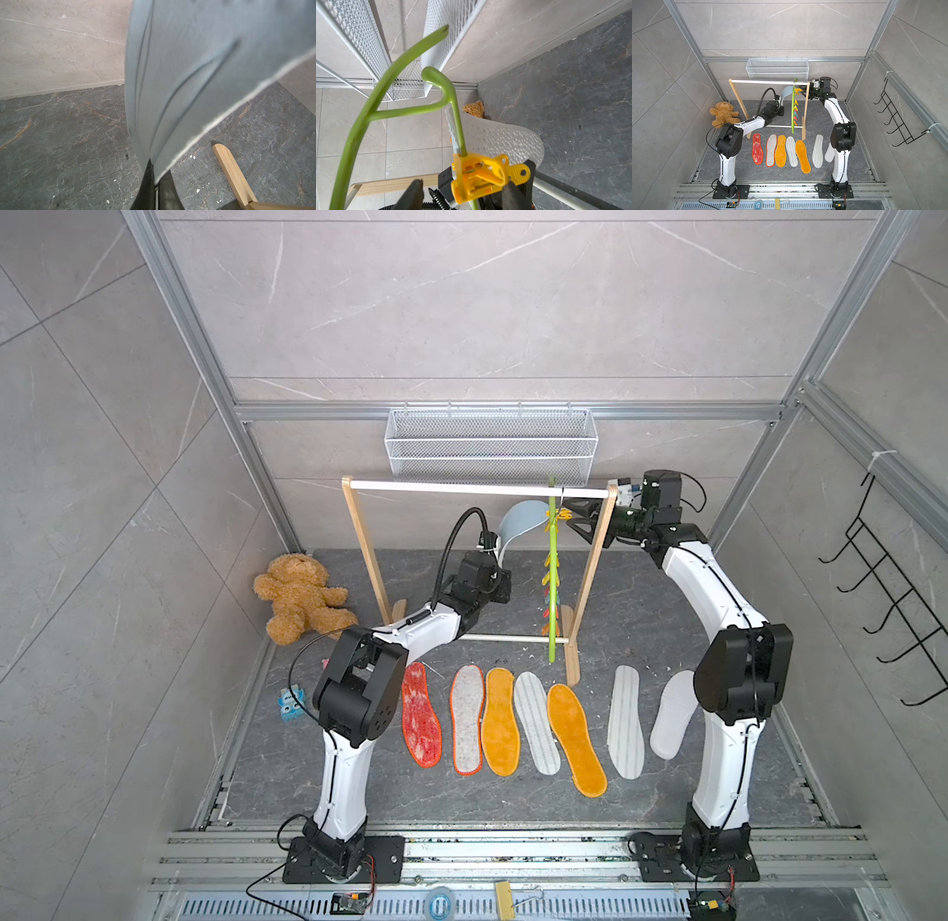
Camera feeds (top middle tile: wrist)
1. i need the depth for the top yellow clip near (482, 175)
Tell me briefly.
From the viewpoint of this photo, the top yellow clip near (482, 175) is 0.126 meters away.
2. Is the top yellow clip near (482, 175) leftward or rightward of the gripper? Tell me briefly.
To grasp the top yellow clip near (482, 175), the jaws have to slide right.
